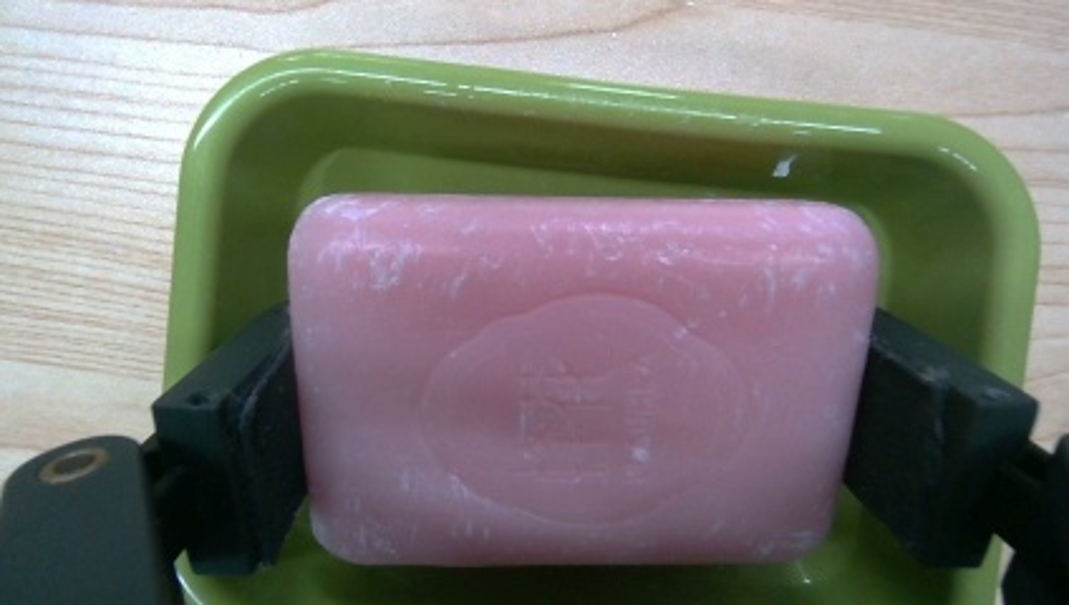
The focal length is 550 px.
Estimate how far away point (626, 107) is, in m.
0.07
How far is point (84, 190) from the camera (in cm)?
11.4
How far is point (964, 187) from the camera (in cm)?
7.8
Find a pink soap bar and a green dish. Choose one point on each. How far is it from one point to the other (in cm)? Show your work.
Pink soap bar: at (581, 379), depth ≈ 7.0 cm
Green dish: at (606, 102), depth ≈ 7.2 cm
Difference in the image plane ≈ 3.6 cm
Depth difference = 7.2 − 7.0 = 0.2 cm
Distance = √(difference in the image plane² + depth difference²) = √(3.6² + 0.2²) = 3.6 cm
